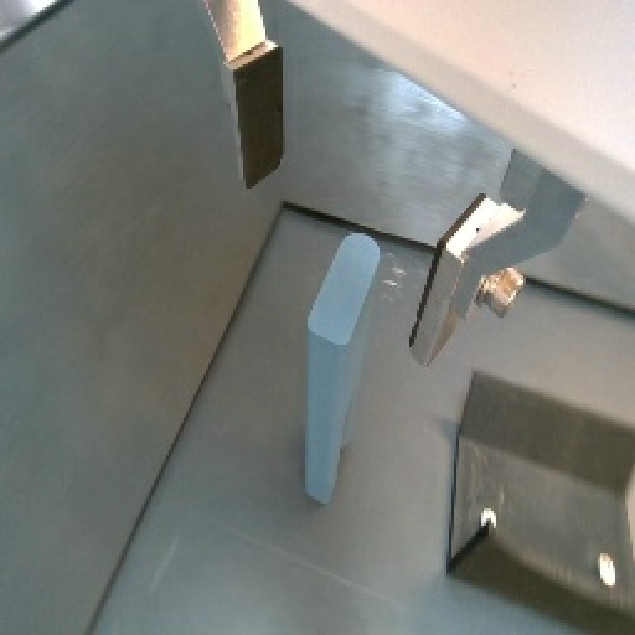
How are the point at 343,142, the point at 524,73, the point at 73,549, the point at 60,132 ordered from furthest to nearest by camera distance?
the point at 343,142 > the point at 60,132 > the point at 73,549 > the point at 524,73

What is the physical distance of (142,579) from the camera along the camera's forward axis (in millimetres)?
256

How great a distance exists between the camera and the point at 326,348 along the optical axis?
0.170 metres

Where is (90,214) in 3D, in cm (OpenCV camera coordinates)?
(-15.5, -5.6, 27.3)

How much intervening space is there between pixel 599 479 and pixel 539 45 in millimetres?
303

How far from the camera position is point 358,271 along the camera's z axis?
0.601 feet

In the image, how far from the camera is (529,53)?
0.065 m

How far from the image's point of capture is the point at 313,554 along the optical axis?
26.6cm

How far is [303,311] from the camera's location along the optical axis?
0.364m

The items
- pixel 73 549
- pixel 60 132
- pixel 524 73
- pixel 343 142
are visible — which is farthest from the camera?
pixel 343 142

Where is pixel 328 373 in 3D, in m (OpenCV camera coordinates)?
(0.008, 0.018, 0.180)

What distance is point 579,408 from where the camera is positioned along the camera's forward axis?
0.279m

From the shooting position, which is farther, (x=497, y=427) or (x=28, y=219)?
(x=497, y=427)

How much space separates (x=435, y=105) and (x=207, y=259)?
249mm

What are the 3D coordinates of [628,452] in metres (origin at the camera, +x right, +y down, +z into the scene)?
(0.227, 0.071, 0.274)

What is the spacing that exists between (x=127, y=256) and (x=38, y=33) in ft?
0.412

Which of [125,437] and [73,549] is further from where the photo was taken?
[125,437]

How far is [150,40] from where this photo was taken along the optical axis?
328mm

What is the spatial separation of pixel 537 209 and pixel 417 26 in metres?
0.040

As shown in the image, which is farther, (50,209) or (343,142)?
(343,142)

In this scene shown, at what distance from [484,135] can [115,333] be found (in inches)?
13.94

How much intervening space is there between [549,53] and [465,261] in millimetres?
43

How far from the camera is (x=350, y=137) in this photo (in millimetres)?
402
